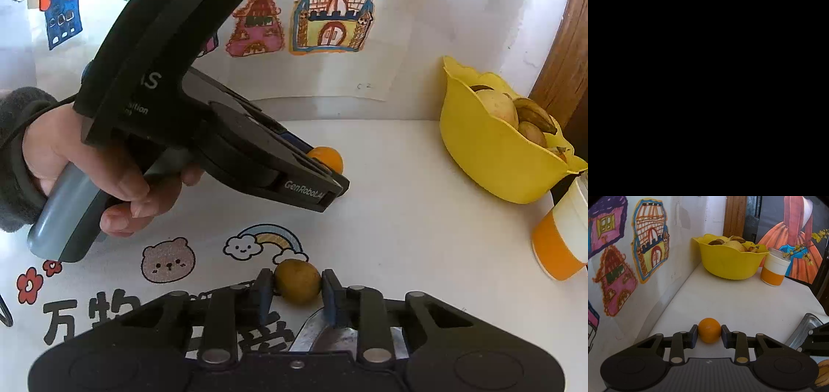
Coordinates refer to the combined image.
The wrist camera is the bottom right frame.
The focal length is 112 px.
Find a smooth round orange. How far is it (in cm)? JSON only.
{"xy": [709, 330], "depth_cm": 13.2}
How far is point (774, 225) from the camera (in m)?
0.445
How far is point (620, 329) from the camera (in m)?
0.082
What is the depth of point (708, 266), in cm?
28.1
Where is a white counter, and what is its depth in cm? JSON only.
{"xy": [738, 304], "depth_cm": 22.3}
